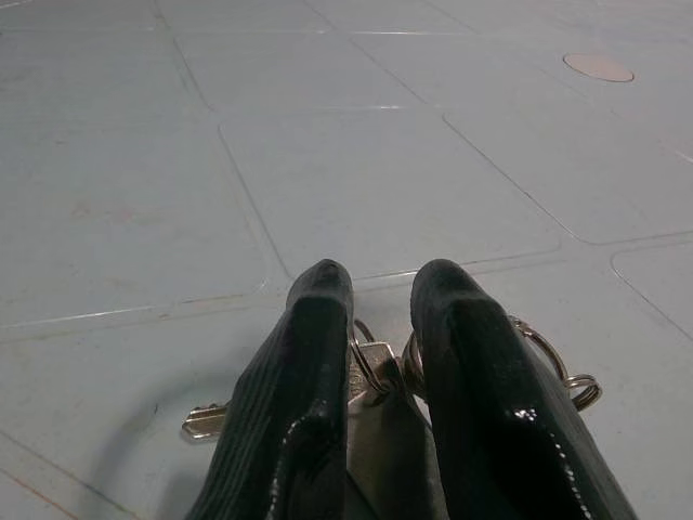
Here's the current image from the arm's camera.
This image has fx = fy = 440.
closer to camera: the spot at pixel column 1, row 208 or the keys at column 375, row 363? the keys at column 375, row 363
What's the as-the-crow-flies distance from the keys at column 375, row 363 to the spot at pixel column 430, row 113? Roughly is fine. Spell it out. fifteen centimetres
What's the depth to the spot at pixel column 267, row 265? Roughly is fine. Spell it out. thirteen centimetres
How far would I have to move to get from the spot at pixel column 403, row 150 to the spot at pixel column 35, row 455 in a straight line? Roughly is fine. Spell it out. sixteen centimetres
